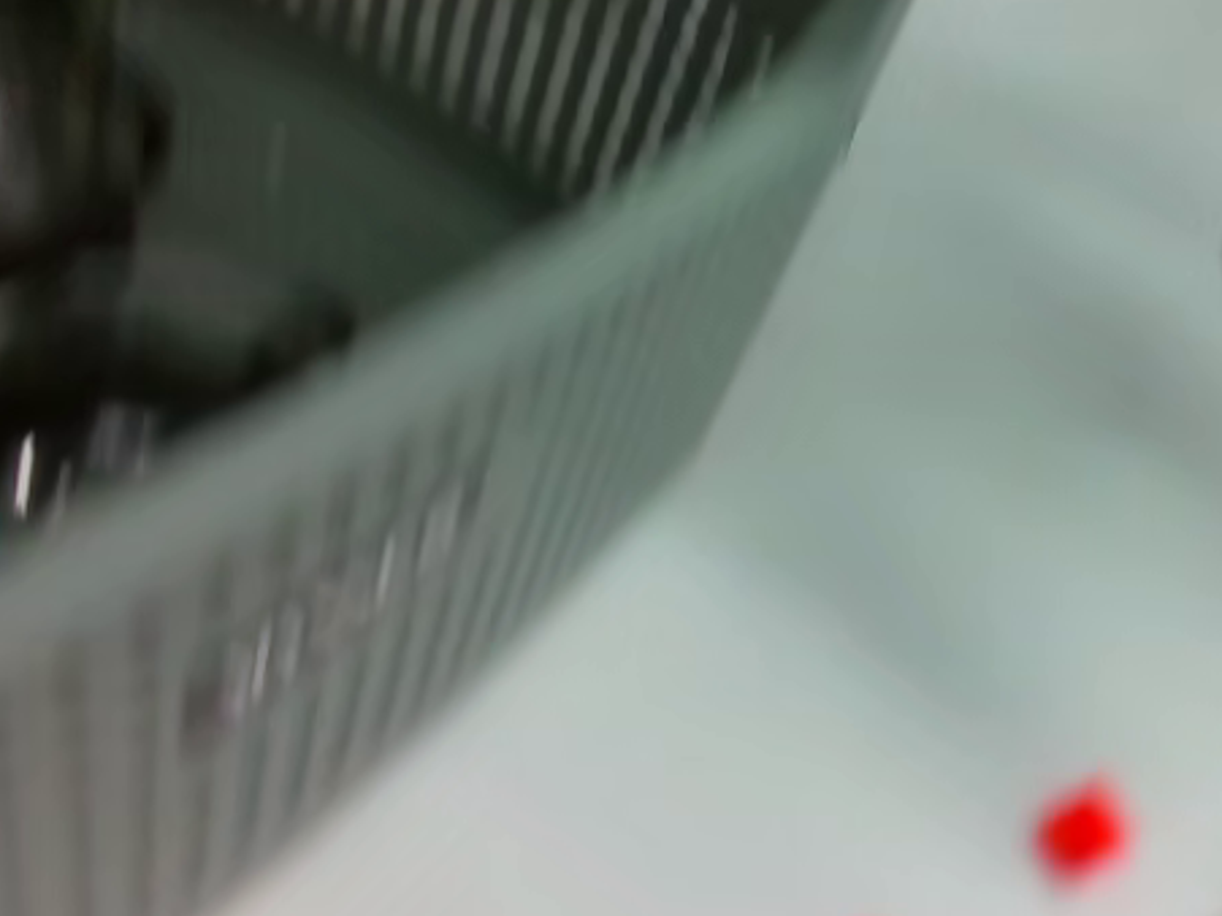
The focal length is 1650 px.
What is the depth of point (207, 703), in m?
0.223
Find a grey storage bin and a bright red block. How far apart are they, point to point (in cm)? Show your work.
Grey storage bin: pixel (586, 6), depth ~ 39.5 cm
Bright red block: pixel (1087, 825), depth ~ 36.6 cm
Offset across the image ~ 22.1 cm
Depth offset = 39.5 - 36.6 = 2.9 cm
Distance = sqrt(offset across the image**2 + depth offset**2) = sqrt(22.1**2 + 2.9**2) = 22.3 cm
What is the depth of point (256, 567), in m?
0.208
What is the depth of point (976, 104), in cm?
57.1
